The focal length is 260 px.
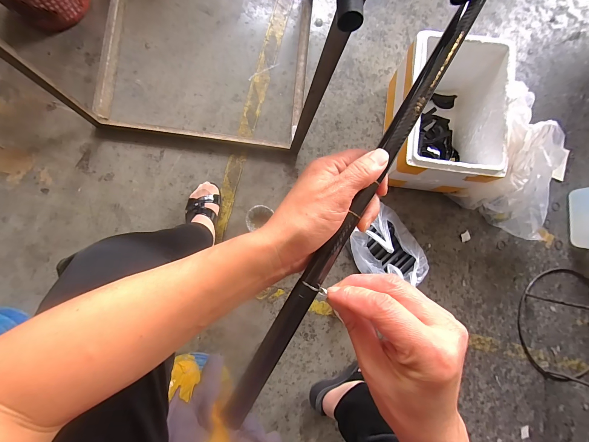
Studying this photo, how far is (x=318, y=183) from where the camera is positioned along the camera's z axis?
0.195 meters

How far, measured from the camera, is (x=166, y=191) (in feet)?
2.298

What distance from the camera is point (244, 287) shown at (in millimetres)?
202

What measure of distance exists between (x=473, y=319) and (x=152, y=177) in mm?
1020

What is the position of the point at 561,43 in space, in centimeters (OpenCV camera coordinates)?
(90.7, -60.5, 88.4)

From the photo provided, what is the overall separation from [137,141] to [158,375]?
2.100 ft

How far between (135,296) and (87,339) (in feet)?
0.118

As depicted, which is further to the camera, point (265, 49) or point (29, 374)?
point (265, 49)

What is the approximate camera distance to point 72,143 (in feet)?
2.220

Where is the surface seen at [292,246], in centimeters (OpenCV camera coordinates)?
(-0.1, 1.9, 19.2)

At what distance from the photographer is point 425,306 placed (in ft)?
0.550

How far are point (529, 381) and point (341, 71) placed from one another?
112.1 cm

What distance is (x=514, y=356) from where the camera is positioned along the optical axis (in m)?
0.803

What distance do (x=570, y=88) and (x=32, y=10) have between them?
157.0 cm

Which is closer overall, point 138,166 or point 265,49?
point 138,166

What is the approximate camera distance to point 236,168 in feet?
2.419

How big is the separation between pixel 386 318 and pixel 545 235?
1.000m

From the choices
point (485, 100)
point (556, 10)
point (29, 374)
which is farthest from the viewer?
point (556, 10)

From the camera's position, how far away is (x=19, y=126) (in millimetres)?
668

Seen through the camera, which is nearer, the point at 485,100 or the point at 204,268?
the point at 204,268

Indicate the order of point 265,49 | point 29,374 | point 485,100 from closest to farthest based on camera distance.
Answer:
point 29,374 → point 485,100 → point 265,49

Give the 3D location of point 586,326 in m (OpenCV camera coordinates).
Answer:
(0.959, 0.345, 0.855)

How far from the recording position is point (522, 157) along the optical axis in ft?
1.825
